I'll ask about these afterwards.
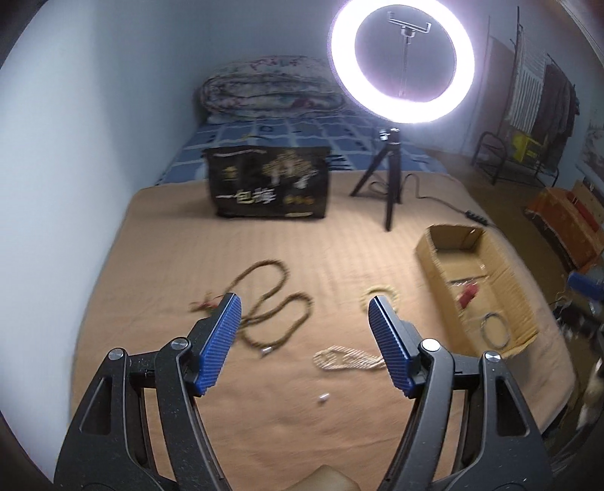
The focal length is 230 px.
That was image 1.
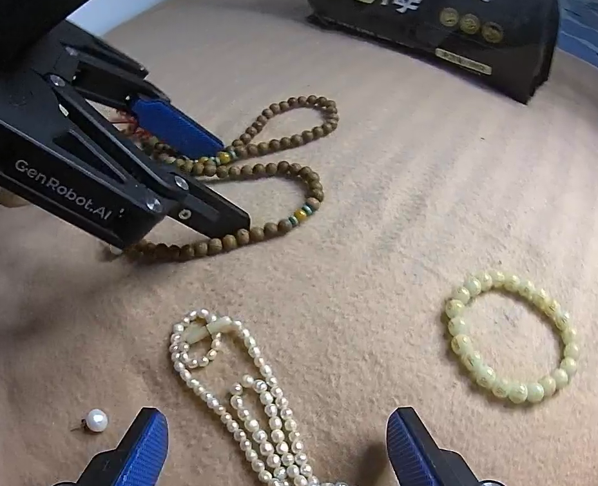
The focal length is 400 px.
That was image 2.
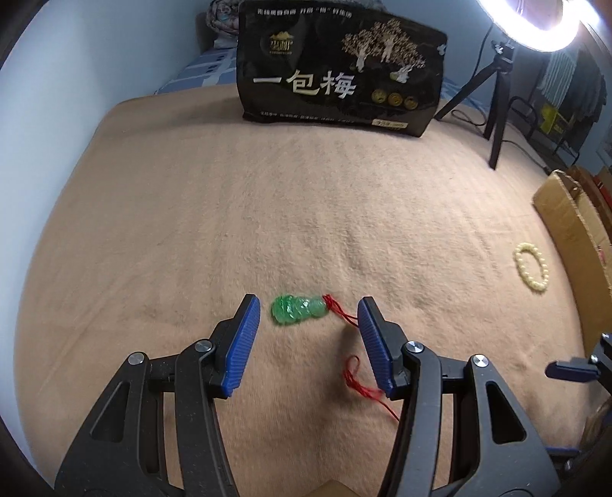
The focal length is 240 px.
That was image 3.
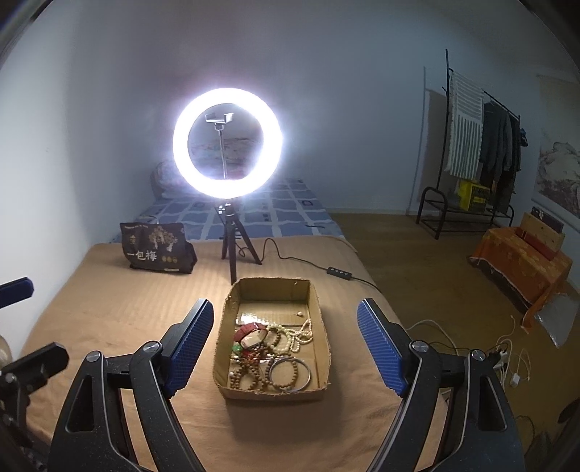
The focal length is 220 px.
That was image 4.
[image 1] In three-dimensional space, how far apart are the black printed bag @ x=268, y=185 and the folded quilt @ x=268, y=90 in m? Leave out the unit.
0.765
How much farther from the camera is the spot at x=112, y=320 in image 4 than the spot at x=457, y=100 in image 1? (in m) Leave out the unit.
0.091
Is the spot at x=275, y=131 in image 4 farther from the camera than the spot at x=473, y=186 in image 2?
Yes.
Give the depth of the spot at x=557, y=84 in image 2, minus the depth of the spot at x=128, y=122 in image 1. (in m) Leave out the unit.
-0.136
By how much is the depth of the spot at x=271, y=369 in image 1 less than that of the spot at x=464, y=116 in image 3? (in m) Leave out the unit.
0.096
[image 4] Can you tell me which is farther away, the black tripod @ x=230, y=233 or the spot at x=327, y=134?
spot at x=327, y=134
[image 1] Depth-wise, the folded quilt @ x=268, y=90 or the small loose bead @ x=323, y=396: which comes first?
small loose bead
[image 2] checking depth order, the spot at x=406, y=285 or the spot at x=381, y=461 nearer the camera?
spot at x=381, y=461
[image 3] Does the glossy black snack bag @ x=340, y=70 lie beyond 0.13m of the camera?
Yes.
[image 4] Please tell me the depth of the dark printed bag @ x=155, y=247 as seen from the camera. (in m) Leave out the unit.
0.554
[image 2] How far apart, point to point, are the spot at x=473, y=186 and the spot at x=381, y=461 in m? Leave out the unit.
0.145
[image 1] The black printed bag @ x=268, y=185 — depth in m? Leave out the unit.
0.426
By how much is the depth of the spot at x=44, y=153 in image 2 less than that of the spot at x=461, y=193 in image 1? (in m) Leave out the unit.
0.504
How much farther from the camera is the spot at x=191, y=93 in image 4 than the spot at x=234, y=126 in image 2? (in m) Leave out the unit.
1.086
